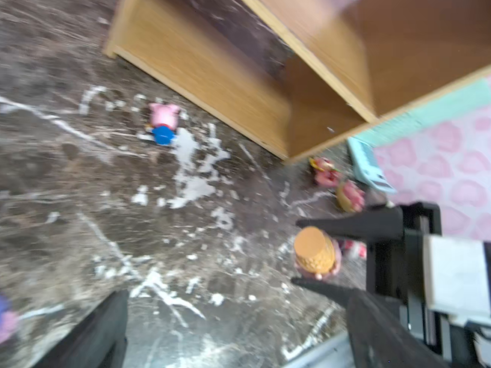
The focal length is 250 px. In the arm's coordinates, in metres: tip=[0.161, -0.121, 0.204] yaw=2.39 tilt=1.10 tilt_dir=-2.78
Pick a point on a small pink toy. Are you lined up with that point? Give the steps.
Small pink toy: pixel (163, 119)
Spot straight below the gripper: (96, 298)
Error right in the picture ~ 0.027 m
Error up in the picture ~ 0.180 m
Picture right, in the arm's axes = (cos(yaw), sin(yaw)) = (cos(2.39), sin(2.39)) = (-0.731, 0.683)
Picture up, in the arm's axes = (-sin(yaw), cos(yaw)) = (-0.683, -0.731)
Move = error right * picture right + error up * picture up = 0.027 * (-0.731, 0.683) + 0.180 * (-0.683, -0.731) = (-0.143, -0.113) m
New position = tip + move = (0.161, -0.121) + (-0.143, -0.113) = (0.018, -0.234) m
Length of the move = sqrt((-0.143)**2 + (-0.113)**2) = 0.182 m
Lined up (within 0.02 m)? 0.182 >= 0.02, so no
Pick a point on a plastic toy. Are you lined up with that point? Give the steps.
Plastic toy: pixel (328, 176)
Spot straight below the gripper: (96, 298)
Error right in the picture ~ 0.352 m
Error up in the picture ~ 0.193 m
Picture right, in the arm's axes = (cos(yaw), sin(yaw)) = (cos(2.39), sin(2.39)) = (-0.731, 0.683)
Picture up, in the arm's axes = (-sin(yaw), cos(yaw)) = (-0.683, -0.731)
Move = error right * picture right + error up * picture up = 0.352 * (-0.731, 0.683) + 0.193 * (-0.683, -0.731) = (-0.389, 0.099) m
New position = tip + move = (0.161, -0.121) + (-0.389, 0.099) = (-0.228, -0.022) m
Length of the move = sqrt((-0.389)**2 + 0.099**2) = 0.401 m
Lined up (within 0.02 m)? 0.401 >= 0.02, so no
